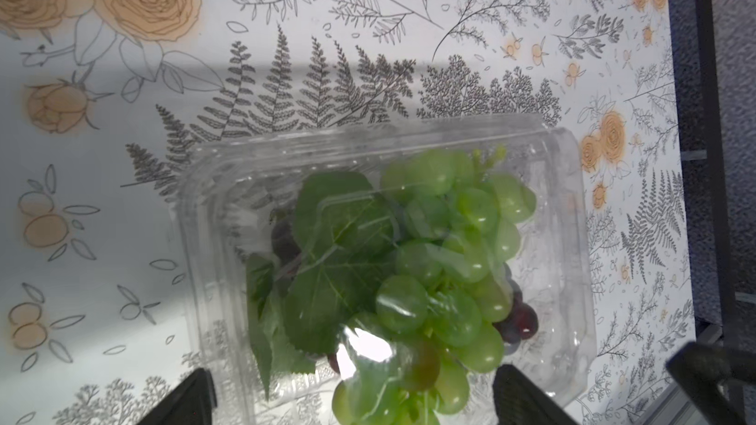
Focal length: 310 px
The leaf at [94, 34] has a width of 0.016 meters.
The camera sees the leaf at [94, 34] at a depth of 0.123 meters.
